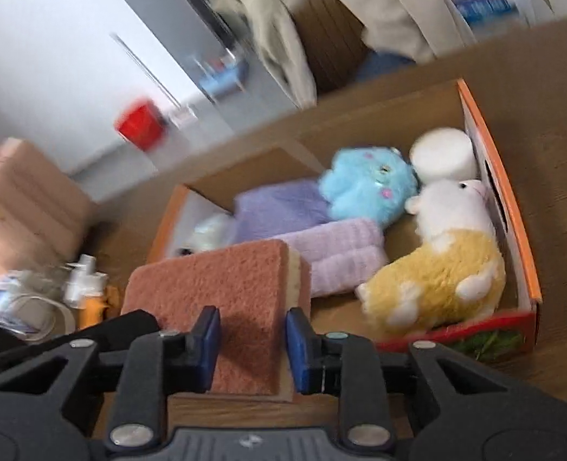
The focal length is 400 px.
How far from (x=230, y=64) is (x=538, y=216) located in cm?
281.0

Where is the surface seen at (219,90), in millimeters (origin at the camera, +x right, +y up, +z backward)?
(-432, 965, -2653)

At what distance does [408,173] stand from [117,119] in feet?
10.03

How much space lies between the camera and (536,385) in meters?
0.21

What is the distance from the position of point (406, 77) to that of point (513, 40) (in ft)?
0.51

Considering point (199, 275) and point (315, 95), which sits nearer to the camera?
point (199, 275)

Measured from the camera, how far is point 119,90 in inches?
106.81

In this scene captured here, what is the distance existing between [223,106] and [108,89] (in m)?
0.94

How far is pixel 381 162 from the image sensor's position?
0.35 meters

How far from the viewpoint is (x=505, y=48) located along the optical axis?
0.41 metres

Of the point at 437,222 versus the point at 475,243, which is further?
the point at 437,222

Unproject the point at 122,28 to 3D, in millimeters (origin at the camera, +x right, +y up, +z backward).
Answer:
(-1058, 1358, -2307)

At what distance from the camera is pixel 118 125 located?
9.040 feet

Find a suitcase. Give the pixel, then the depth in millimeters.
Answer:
[18, 205], 539 millimeters

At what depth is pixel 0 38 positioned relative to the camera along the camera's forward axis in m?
2.29

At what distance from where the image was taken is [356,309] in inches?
11.98

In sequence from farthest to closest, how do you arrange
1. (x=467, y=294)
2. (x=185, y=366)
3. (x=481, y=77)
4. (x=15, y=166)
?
(x=15, y=166), (x=481, y=77), (x=467, y=294), (x=185, y=366)

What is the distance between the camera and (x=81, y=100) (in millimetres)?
2778
